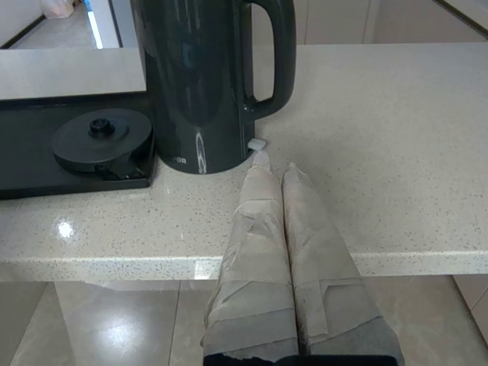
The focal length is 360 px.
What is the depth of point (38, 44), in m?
3.256
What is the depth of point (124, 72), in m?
0.688
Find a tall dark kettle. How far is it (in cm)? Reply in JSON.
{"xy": [193, 31], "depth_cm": 35.2}
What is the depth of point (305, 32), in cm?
178.1
